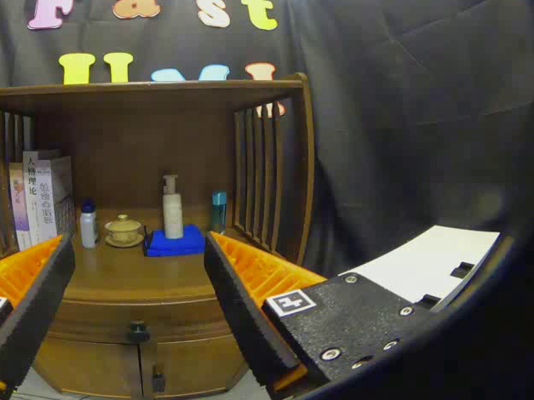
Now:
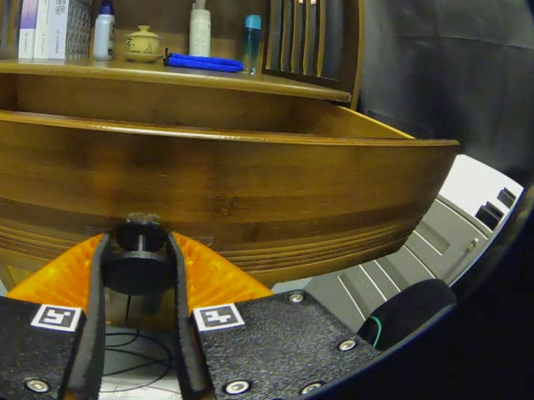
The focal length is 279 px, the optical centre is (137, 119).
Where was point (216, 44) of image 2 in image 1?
[189, 214]
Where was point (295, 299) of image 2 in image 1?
on the gripper
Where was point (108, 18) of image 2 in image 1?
[90, 216]
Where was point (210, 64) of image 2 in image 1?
[184, 249]
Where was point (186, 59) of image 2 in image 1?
[162, 246]
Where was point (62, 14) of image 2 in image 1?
[52, 221]
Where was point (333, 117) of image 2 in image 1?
hidden
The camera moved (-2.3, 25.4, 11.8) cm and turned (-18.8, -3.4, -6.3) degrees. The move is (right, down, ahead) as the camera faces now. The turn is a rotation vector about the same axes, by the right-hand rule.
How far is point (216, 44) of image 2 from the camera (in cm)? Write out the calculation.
Match in image 1: (189, 214)
Lens distortion: too large to triangulate
Estimated depth ≈ 62.5 cm
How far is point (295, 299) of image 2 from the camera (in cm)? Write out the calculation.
Match in image 1: it moves with the camera, so can't triangulate
Estimated depth ≈ 6.0 cm
